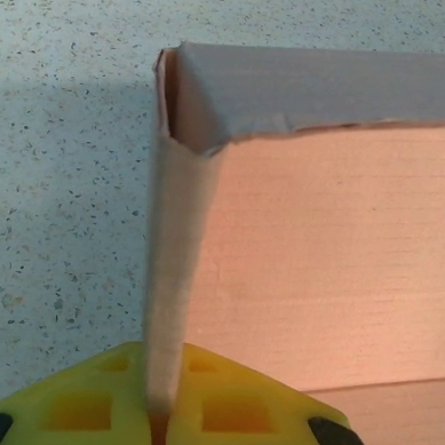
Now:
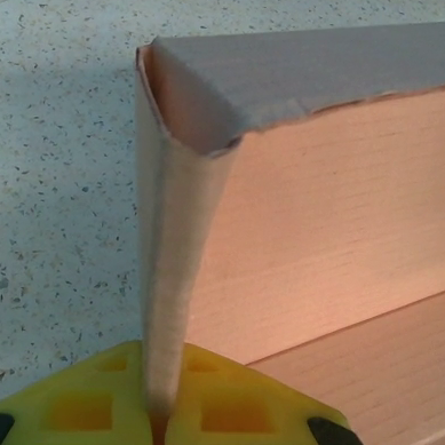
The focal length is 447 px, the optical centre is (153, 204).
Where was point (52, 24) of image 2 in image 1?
[102, 51]
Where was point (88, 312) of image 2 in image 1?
[139, 335]
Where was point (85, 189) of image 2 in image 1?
[135, 213]
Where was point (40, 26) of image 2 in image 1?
[91, 54]
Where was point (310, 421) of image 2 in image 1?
on the gripper
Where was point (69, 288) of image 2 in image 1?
[120, 311]
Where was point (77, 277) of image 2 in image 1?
[128, 299]
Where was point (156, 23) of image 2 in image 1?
hidden
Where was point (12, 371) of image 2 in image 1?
hidden
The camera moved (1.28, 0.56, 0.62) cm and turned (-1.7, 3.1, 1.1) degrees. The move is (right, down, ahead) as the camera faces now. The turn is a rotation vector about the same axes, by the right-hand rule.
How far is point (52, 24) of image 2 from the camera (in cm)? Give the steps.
Same point in image 1: (102, 51)
Lens distortion: small
With the camera's turn undone = (102, 51) rotated by (1.7, -3.1, -1.1) degrees = (74, 36)
Parallax in x = 74 - 52 = 22 px
Pixels from centre = 74 - 153 = -79 px
Depth = (focal length × move right - pixels from centre × move ahead) / parallax = (447 × 1.28 - (-79) × 0.62) / 22 = (572.16 - (-48.98)) / 22 = 621.14 / 22 = 28.2 cm
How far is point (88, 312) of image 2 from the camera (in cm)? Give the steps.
Same point in image 1: (139, 335)
Lens distortion: small
With the camera's turn undone = (139, 335) rotated by (1.7, -3.1, -1.1) degrees = (117, 322)
Parallax in x = 117 - 88 = 29 px
Pixels from centre = 117 - 153 = -36 px
Depth = (focal length × move right - pixels from centre × move ahead) / parallax = (447 × 1.28 - (-36) × 0.62) / 29 = (572.16 - (-22.32)) / 29 = 594.48 / 29 = 20.5 cm
